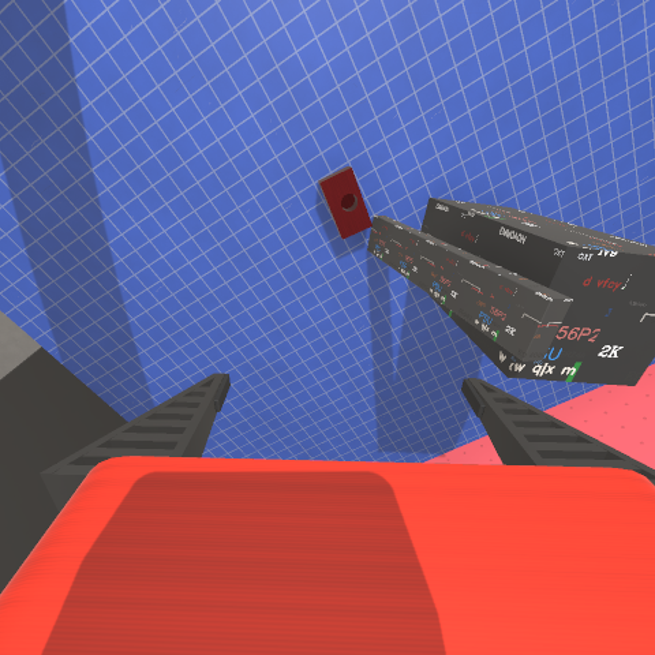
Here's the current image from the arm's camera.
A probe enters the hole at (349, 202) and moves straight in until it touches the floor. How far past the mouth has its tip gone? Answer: 21mm
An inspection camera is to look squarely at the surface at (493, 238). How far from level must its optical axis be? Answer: 0 deg
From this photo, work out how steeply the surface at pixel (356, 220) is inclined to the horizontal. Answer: 0 deg
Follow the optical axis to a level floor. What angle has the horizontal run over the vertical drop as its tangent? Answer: 28 deg
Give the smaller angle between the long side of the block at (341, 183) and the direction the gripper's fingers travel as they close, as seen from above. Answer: 66 deg
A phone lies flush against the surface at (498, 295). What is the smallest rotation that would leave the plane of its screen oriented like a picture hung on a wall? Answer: 11 deg
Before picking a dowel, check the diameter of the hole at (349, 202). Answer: 19mm
